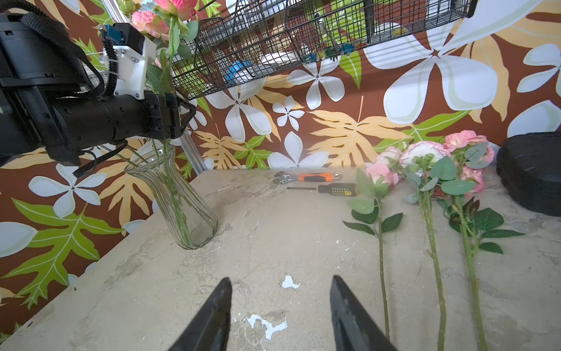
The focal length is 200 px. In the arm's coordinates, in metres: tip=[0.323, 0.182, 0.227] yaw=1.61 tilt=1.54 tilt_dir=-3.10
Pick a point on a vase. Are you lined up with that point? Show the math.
Vase: at (191, 220)
Spot straight below the gripper: below the picture
Offset right in the picture ≈ -0.250 m
Offset up in the picture ≈ 0.286 m
Picture right, in the arm's axes = (cos(yaw), sin(yaw)) = (cos(1.61), sin(1.61)) = (-0.039, 0.999)
Picture up, in the arm's axes = (-sin(yaw), cos(yaw)) = (-0.999, -0.039)
Move = offset right · picture right + offset up · picture up = -0.250 · (-0.039, 0.999) + 0.286 · (-0.999, -0.039) = (-0.276, -0.261) m
New position = tip + move = (0.323, 0.182) + (-0.276, -0.261) = (0.047, -0.079) m
Distance to move = √((-0.276)² + (-0.261)²) = 0.380 m
Lined up (within 0.02 m)? 0.380 ≥ 0.02, so no
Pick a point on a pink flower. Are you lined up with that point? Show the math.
Pink flower: at (147, 22)
Spot straight below the gripper: below the picture
Offset right in the picture ≈ -0.178 m
Offset up in the picture ≈ 0.354 m
Picture right, in the arm's axes = (cos(yaw), sin(yaw)) = (cos(1.61), sin(1.61)) = (-0.039, 0.999)
Picture up, in the arm's axes = (-sin(yaw), cos(yaw)) = (-0.999, -0.039)
Move = offset right · picture right + offset up · picture up = -0.178 · (-0.039, 0.999) + 0.354 · (-0.999, -0.039) = (-0.347, -0.192) m
New position = tip + move = (0.323, 0.182) + (-0.347, -0.192) = (-0.024, -0.010) m
Distance to move = √((-0.347)² + (-0.192)²) = 0.397 m
Lined up (within 0.02 m)? 0.397 ≥ 0.02, so no
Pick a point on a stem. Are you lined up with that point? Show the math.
Stem: at (470, 252)
Spot straight below the gripper: below the picture
Offset right in the picture ≈ 0.215 m
Offset up in the picture ≈ 0.133 m
Picture right, in the arm's axes = (cos(yaw), sin(yaw)) = (cos(1.61), sin(1.61)) = (-0.039, 0.999)
Picture up, in the arm's axes = (-sin(yaw), cos(yaw)) = (-0.999, -0.039)
Move = offset right · picture right + offset up · picture up = 0.215 · (-0.039, 0.999) + 0.133 · (-0.999, -0.039) = (-0.141, 0.210) m
New position = tip + move = (0.323, 0.182) + (-0.141, 0.210) = (0.182, 0.392) m
Distance to move = √((-0.141)² + 0.210²) = 0.253 m
Lined up (within 0.02 m)? 0.253 ≥ 0.02, so no
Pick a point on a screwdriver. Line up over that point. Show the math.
Screwdriver: at (339, 189)
Spot straight below the gripper: below the picture
Offset right in the picture ≈ 0.088 m
Offset up in the picture ≈ 0.322 m
Picture right, in the arm's axes = (cos(yaw), sin(yaw)) = (cos(1.61), sin(1.61)) = (-0.039, 0.999)
Picture up, in the arm's axes = (-sin(yaw), cos(yaw)) = (-0.999, -0.039)
Move = offset right · picture right + offset up · picture up = 0.088 · (-0.039, 0.999) + 0.322 · (-0.999, -0.039) = (-0.325, 0.075) m
New position = tip + move = (0.323, 0.182) + (-0.325, 0.075) = (-0.002, 0.257) m
Distance to move = √((-0.325)² + 0.075²) = 0.334 m
Lined up already (within 0.02 m)? 0.334 ≥ 0.02, so no
